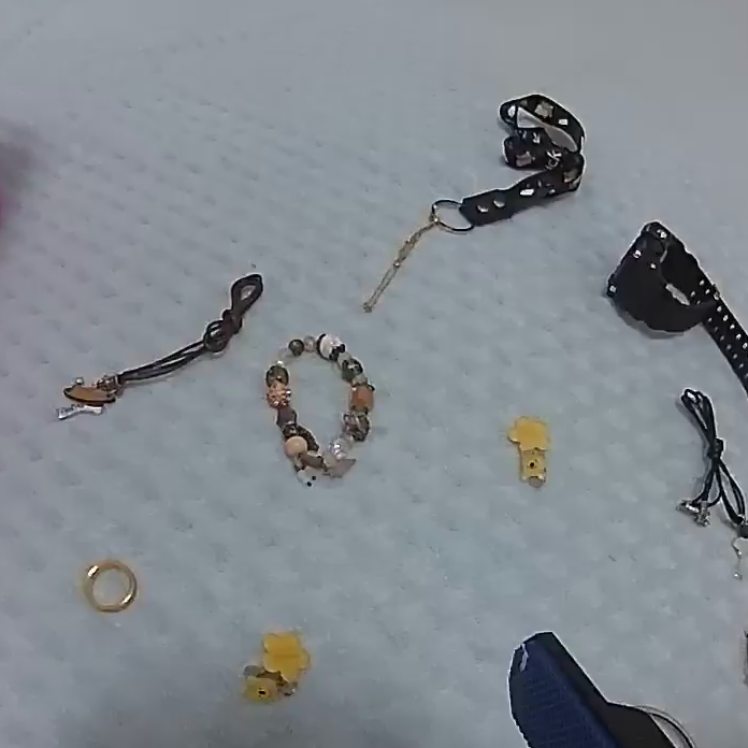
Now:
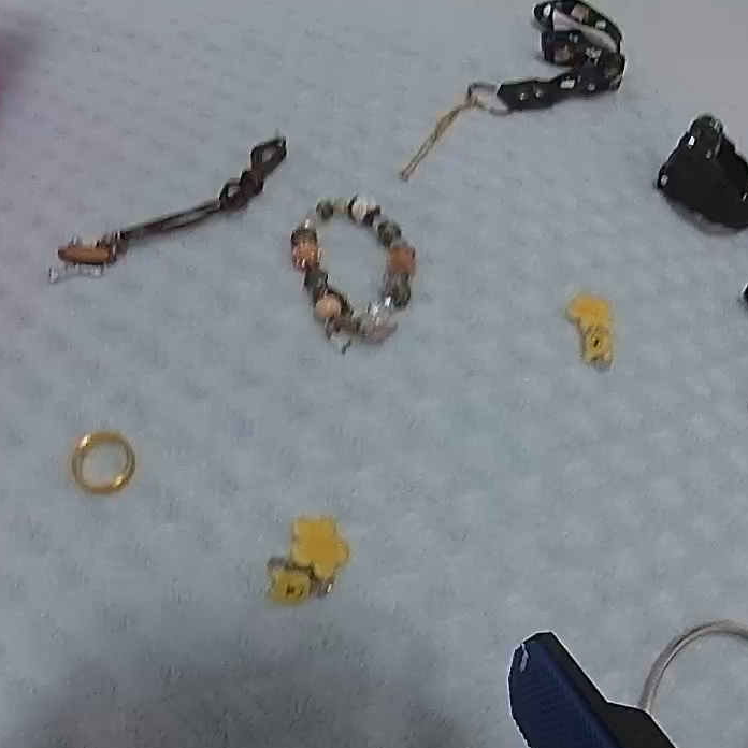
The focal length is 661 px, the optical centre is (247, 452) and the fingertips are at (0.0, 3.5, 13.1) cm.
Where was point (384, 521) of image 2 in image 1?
[338, 631]
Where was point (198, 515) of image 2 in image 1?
[185, 628]
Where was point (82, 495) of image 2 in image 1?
[92, 612]
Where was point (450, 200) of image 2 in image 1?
[408, 330]
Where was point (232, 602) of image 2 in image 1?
[214, 700]
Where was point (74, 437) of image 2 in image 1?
[84, 564]
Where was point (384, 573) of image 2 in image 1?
[336, 674]
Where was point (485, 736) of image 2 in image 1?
out of view
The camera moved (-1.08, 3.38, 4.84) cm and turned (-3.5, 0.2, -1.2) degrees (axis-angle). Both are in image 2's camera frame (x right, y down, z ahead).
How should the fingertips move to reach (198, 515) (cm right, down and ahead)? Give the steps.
Match in image 1: (185, 628)
Lens distortion: too large to triangulate
Depth ≈ 21.3 cm
Right of the camera = (x − centre x) × depth / focal length = (198 − 247) × 21.3 / 661 = -1.6 cm
Down from the camera = (y − centre y) × depth / focal length = (515 − 452) × 21.3 / 661 = 2.0 cm
From the fingertips = (right, down, depth) − fingertips = (-1.6, 2.0, 21.3) − (0.0, 3.5, 13.1) = (-1.6, -1.5, 8.2) cm
If I closed now, would that point be between the fingertips? no
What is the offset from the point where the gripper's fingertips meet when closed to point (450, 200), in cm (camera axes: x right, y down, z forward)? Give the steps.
Match in image 1: (408, 330)
Lens distortion: too large to triangulate
Depth ≈ 27.8 cm
Right of the camera ≈ 9.4 cm
Down from the camera ≈ -11.6 cm
From the fingertips = (right, down, depth) − fingertips = (9.4, -11.6, 27.8) − (0.0, 3.5, 13.1) = (9.4, -15.1, 14.7) cm
If I closed now, would that point be between the fingertips? no
